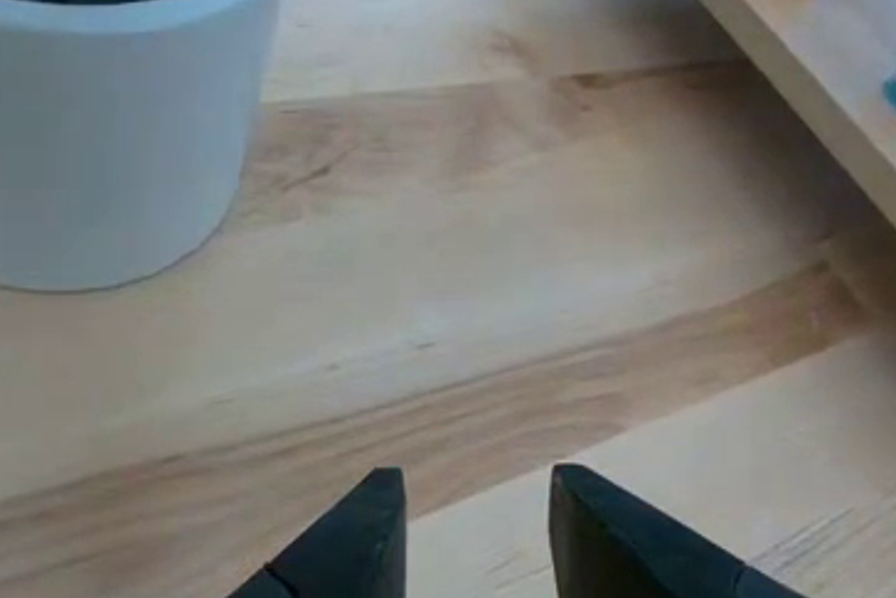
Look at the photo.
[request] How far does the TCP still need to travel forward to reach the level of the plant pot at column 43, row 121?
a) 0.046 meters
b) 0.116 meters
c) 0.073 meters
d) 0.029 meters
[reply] a) 0.046 meters
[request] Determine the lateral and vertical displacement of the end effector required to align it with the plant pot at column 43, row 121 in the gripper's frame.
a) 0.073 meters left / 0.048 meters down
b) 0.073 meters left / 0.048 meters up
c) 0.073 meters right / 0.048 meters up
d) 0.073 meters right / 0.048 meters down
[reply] b) 0.073 meters left / 0.048 meters up
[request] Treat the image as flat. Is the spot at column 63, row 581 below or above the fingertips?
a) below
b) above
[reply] a) below
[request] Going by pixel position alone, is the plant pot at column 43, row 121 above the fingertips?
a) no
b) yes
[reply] b) yes
